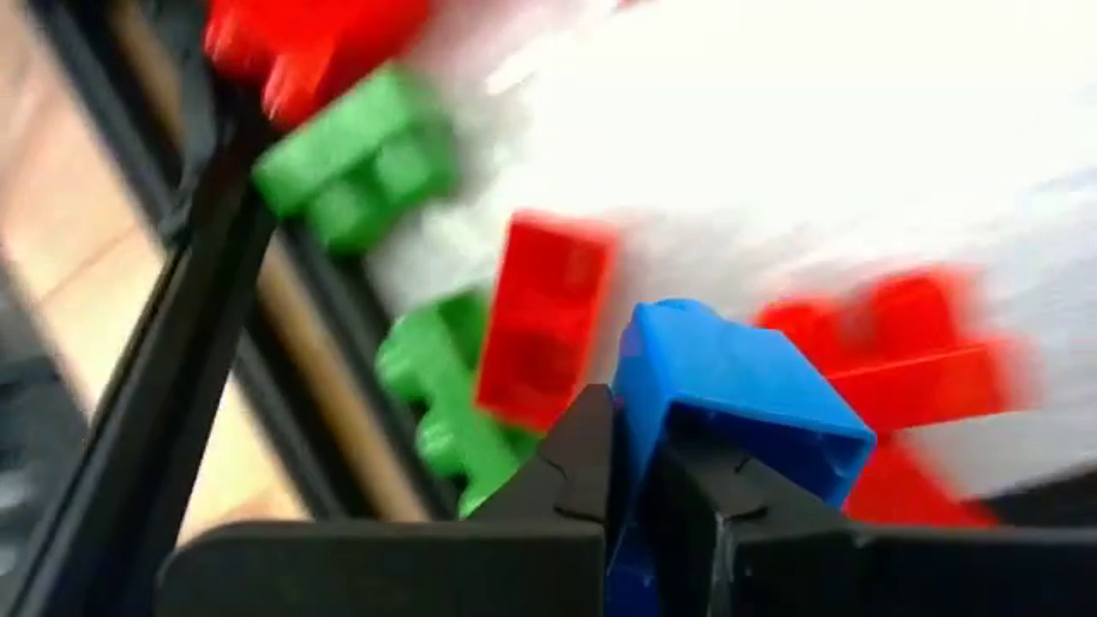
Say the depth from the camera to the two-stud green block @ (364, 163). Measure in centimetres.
roughly 18.5 centimetres
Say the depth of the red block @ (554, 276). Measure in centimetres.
roughly 17.2 centimetres
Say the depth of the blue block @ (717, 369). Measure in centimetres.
roughly 8.6 centimetres
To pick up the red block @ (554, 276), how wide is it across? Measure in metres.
roughly 0.032 metres
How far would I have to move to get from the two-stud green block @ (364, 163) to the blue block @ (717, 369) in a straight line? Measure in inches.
roughly 5.7 inches
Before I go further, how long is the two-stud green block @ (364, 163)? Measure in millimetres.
roughly 63 millimetres
